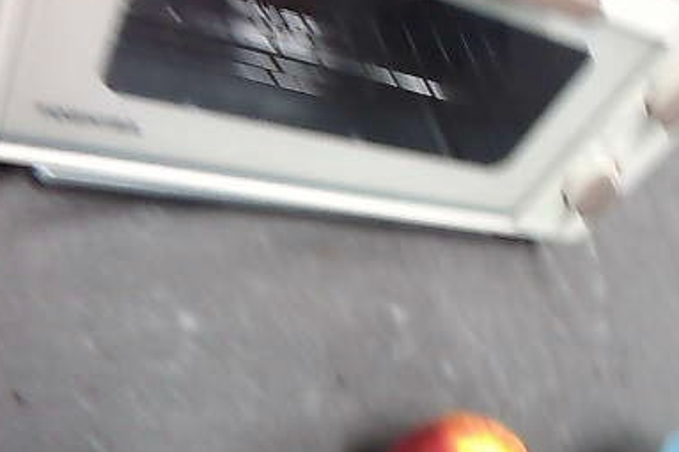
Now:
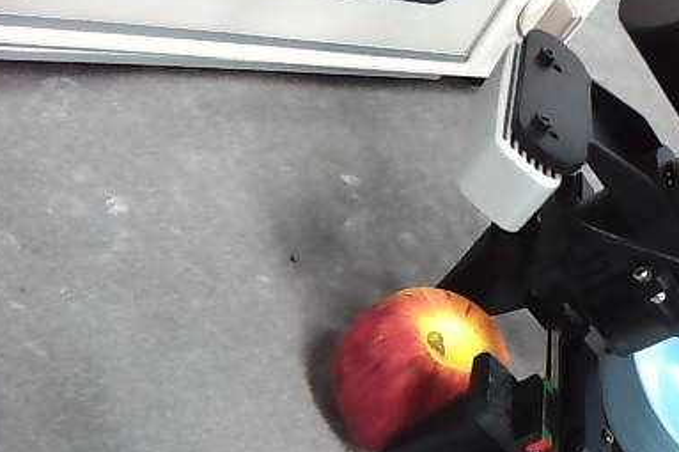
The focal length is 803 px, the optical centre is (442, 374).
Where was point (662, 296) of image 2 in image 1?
moved
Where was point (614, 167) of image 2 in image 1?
moved
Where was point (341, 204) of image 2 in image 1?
[388, 336]
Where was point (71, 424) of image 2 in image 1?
out of view
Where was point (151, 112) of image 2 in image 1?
[226, 242]
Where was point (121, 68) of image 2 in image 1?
[204, 202]
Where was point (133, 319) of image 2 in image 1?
[190, 426]
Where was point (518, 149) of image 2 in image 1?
moved
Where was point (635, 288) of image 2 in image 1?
moved
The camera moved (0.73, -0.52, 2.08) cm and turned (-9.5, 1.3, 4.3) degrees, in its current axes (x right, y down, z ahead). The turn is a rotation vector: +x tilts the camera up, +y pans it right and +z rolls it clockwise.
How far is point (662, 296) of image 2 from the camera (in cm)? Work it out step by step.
Same point in image 1: it moved, so can't triangulate
Estimated depth ~ 29.7 cm
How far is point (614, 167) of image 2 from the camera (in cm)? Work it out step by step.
Same point in image 1: it moved, so can't triangulate
Estimated depth ~ 27.5 cm
